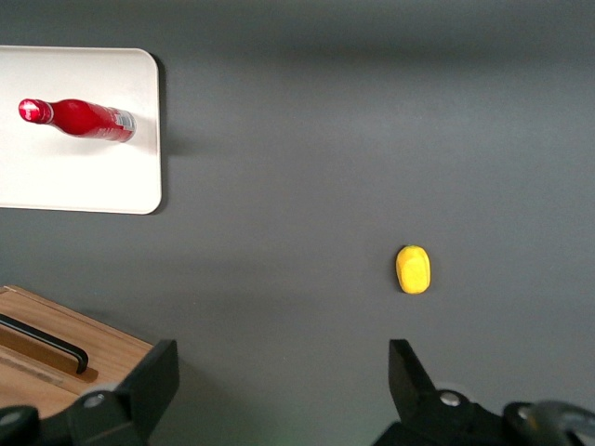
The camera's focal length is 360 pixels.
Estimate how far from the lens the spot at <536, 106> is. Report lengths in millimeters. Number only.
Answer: 547
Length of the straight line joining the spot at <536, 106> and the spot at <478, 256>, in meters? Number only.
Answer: 0.250
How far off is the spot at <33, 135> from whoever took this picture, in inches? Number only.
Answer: 23.9
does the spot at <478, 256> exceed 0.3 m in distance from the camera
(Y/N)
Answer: Y
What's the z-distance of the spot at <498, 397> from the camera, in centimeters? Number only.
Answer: 63.0
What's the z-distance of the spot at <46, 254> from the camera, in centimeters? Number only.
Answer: 64.0
